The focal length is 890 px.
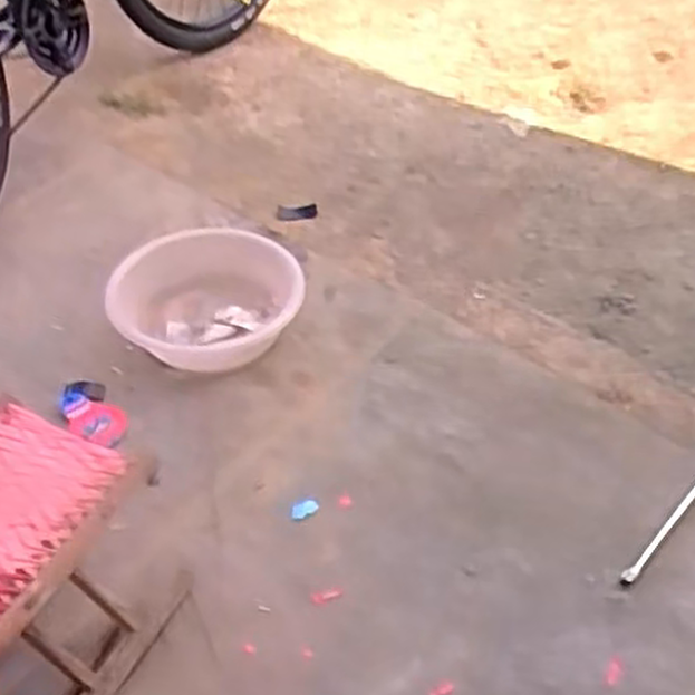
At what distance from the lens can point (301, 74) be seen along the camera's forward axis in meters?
2.338

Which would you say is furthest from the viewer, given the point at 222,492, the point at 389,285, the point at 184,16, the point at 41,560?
the point at 184,16

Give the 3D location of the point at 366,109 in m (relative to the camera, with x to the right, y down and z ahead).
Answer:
(0.050, -0.540, 2.172)

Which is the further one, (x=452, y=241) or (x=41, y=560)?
(x=452, y=241)

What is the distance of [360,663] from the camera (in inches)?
47.58

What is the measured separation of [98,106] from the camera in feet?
7.369

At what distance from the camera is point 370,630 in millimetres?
1239

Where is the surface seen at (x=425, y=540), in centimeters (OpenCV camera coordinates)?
(12.1, 29.9, 134.6)

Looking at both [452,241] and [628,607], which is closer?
[628,607]

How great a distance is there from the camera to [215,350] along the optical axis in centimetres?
157.4

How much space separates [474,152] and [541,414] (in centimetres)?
76.6

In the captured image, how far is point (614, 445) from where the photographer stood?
148.1 cm

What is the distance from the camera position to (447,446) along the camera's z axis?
58.78 inches

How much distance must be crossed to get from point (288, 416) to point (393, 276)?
1.455 feet

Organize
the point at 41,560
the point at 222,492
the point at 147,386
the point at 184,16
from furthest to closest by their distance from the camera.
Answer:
1. the point at 184,16
2. the point at 147,386
3. the point at 222,492
4. the point at 41,560

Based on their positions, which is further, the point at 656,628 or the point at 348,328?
the point at 348,328

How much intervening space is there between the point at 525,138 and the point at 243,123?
66.3 cm

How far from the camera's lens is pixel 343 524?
4.521 ft

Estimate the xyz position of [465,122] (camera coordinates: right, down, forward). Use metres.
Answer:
(0.284, -0.522, 2.188)

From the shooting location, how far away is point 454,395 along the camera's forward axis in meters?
1.562

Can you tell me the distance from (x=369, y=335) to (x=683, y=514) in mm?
642

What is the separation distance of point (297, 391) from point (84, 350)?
15.85 inches

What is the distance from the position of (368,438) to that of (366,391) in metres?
0.110
